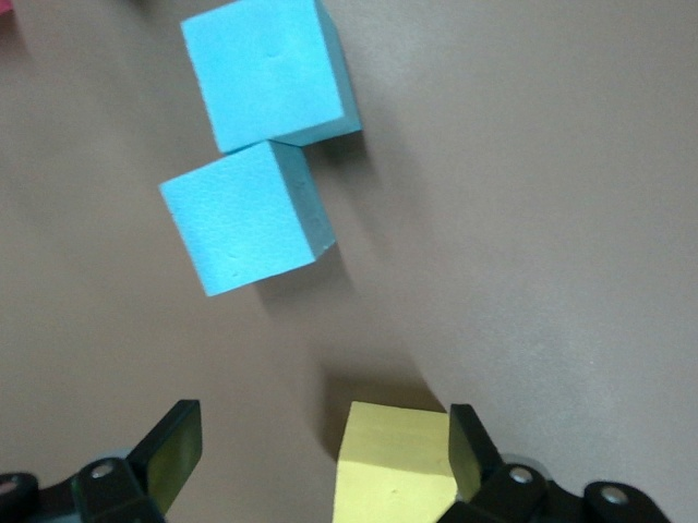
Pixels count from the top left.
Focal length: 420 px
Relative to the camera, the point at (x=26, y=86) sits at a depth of 26 cm.
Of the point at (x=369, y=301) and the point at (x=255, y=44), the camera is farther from the point at (x=369, y=301).
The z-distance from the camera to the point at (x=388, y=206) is 25 cm.
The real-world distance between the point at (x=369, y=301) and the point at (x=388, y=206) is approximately 6 cm.
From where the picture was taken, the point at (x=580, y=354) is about 25 cm away.
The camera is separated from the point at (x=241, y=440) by 30 cm.
